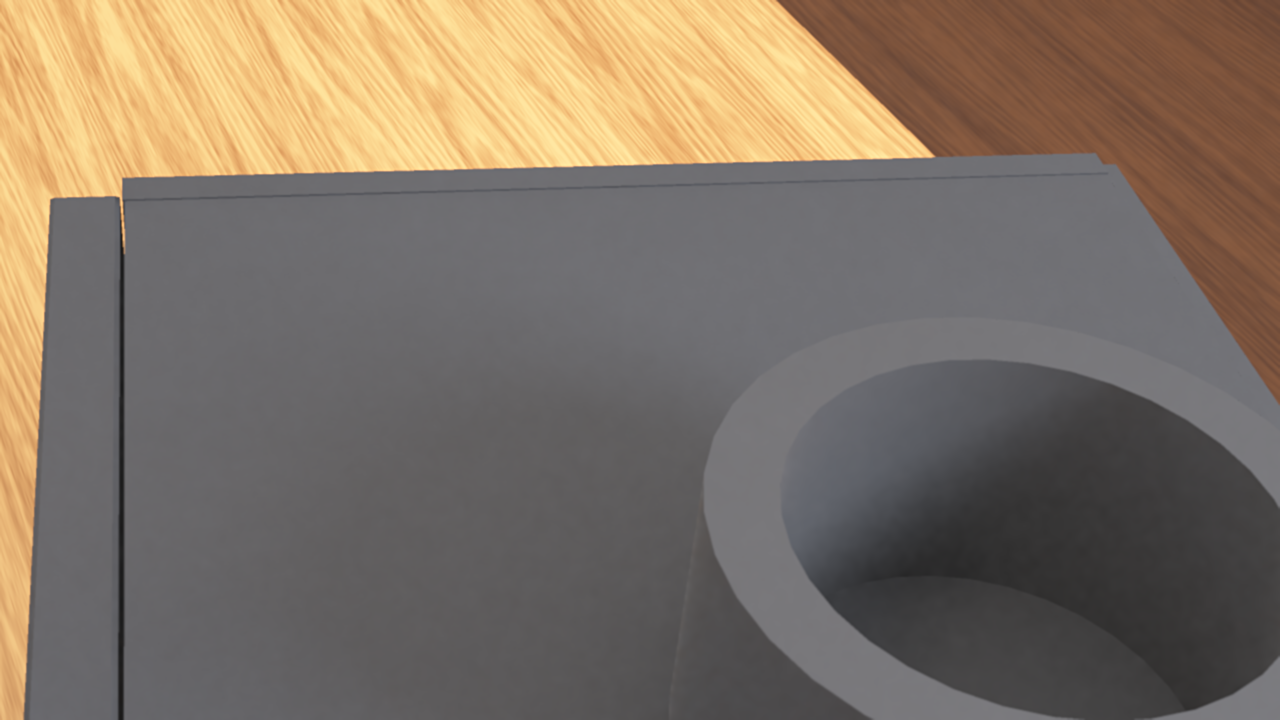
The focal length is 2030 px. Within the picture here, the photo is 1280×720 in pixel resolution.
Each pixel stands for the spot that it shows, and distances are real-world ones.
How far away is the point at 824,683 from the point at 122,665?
0.131 m

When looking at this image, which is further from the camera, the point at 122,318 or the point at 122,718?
the point at 122,318

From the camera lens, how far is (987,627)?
0.344 m

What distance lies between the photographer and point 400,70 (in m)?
0.779

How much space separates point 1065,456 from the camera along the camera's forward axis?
33.3cm

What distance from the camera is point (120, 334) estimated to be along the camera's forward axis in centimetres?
39.0

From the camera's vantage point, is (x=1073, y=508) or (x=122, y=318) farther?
(x=122, y=318)

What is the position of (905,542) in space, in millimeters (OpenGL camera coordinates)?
(45, -31, -347)

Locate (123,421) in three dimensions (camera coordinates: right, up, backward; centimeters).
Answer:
(-9.8, -1.2, -38.5)

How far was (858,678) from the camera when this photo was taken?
10.47 inches

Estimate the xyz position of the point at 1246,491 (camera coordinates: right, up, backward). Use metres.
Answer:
(0.093, -0.020, -0.309)

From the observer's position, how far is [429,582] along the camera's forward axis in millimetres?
340

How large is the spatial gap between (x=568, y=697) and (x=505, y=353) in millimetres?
89

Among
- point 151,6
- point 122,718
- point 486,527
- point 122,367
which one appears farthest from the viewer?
point 151,6

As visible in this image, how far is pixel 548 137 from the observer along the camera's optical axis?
751 mm

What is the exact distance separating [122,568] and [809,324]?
142 mm

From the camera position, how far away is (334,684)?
32.0 cm

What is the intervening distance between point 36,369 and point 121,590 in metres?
0.293

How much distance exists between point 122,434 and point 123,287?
4.9 cm

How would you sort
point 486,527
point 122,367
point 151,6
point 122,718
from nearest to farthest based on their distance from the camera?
point 122,718, point 486,527, point 122,367, point 151,6

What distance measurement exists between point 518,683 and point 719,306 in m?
0.112

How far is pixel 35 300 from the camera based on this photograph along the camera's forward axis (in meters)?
0.645

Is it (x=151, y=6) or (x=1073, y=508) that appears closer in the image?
(x=1073, y=508)
